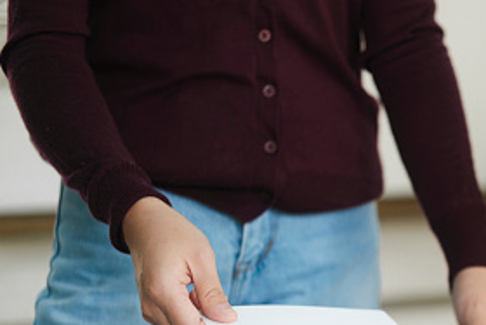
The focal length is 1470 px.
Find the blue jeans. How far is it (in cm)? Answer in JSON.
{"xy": [242, 265], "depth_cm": 131.5}
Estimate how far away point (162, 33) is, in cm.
128.6
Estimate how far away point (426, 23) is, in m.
1.405
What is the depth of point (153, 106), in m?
1.289
